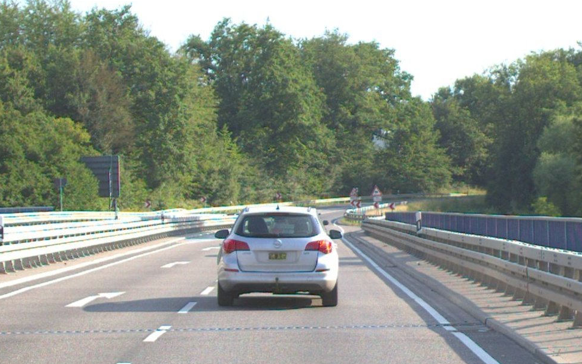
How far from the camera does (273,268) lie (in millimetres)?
28692

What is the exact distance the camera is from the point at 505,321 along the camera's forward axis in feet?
83.7

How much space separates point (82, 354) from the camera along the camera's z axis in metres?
19.9

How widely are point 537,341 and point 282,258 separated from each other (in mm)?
7303

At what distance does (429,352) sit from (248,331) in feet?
13.3

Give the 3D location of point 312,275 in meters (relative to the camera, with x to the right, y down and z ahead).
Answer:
(0.30, 1.29, 28.65)

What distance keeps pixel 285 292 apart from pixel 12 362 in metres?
11.0

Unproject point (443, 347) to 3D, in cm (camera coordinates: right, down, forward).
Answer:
(157, 170, 2114)

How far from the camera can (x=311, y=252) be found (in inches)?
1127

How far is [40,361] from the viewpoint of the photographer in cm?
1899

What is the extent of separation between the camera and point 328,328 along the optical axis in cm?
2415

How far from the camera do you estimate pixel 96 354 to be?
65.2 ft

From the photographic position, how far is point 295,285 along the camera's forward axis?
94.7 feet

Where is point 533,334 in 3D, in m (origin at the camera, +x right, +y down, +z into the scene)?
(2.65, 1.65, 22.34)

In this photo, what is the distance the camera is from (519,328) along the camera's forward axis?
23.9 m

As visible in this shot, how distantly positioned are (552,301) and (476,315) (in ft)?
3.37
